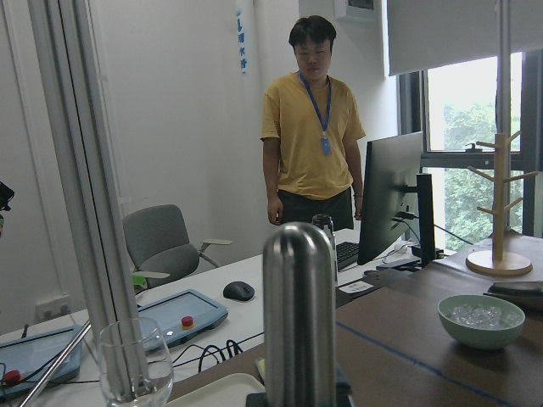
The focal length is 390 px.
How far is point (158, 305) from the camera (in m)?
1.125
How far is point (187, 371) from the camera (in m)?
0.826
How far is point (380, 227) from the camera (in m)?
1.059
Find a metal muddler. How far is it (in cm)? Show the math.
Position in the image: (299, 275)
Opposite edges: (264, 315), (333, 314)
Size in the image = √((333 - 264)² + (315 - 314)²) = 69 px
Actual size ≈ 1.9 cm
Depth = focal length × actual size / size in the image = 390 × 1.9 / 69 = 10.7 cm
